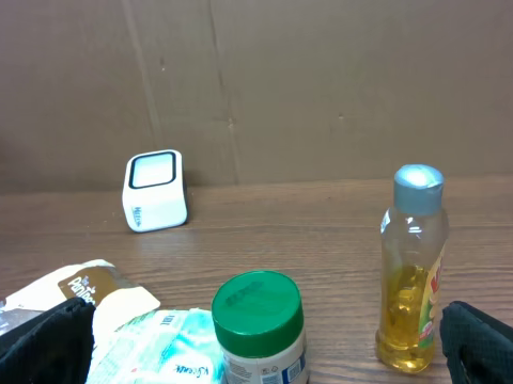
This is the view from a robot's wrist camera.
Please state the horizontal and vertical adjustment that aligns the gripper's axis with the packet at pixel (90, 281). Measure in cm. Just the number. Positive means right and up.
(-20.1, -17.1)
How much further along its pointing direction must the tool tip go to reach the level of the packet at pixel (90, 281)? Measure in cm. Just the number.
22.3
